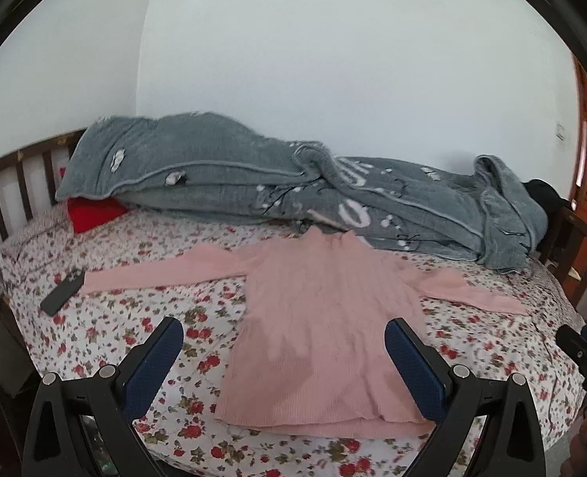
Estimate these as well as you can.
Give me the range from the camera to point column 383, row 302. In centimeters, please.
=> The camera is 44.9 centimeters from point column 383, row 302.
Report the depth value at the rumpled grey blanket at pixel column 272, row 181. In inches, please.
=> Somewhere near 26.0 inches.
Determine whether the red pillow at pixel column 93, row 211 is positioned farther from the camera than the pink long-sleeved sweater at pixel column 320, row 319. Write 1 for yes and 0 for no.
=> 1
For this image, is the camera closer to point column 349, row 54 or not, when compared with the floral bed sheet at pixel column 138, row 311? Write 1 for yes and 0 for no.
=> 0
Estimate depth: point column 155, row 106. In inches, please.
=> 35.6 inches.
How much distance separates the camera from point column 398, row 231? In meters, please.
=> The depth is 0.643 meters.
